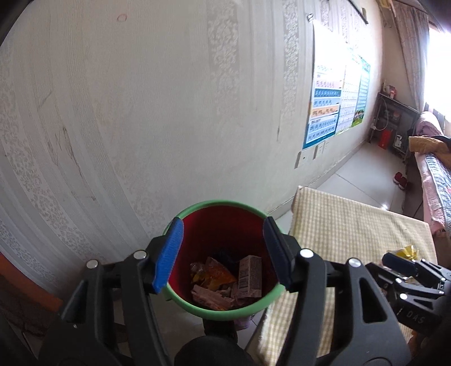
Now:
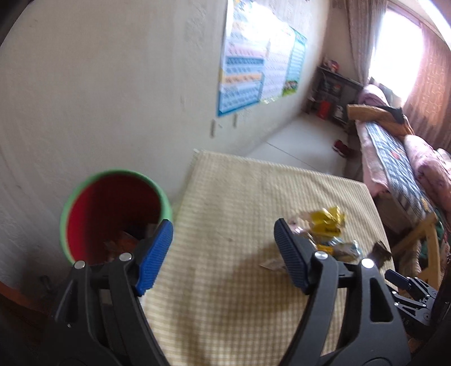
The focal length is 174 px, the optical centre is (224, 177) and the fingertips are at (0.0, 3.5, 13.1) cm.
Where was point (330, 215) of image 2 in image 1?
[408, 254]
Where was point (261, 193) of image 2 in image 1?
[357, 233]
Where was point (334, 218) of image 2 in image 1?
[410, 256]
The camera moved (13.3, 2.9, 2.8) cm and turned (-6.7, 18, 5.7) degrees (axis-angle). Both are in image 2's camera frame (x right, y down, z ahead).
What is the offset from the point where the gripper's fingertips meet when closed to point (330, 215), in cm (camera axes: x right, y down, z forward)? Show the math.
In image 1: (408, 254)
Lens distortion: too large to triangulate
Depth by eye ≈ 28.6 cm
Right of the camera ≈ 20.5 cm
Down from the camera ≈ 7.5 cm
Offset = (right, down, depth) − fingertips = (20.5, 7.5, 28.6) − (0.0, 3.5, 13.1) = (20.5, 4.0, 15.5) cm
Between the fingers? no
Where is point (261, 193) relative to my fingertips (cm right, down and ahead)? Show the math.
In image 1: (357, 233)
Lens distortion: too large to triangulate
Depth by eye ≈ 37.4 cm
Right of the camera ≈ 8.0 cm
Down from the camera ≈ 3.7 cm
Offset = (right, down, depth) − fingertips = (8.0, 3.7, 37.4) − (0.0, 3.5, 13.1) = (8.0, 0.2, 24.3) cm
Between the fingers? no
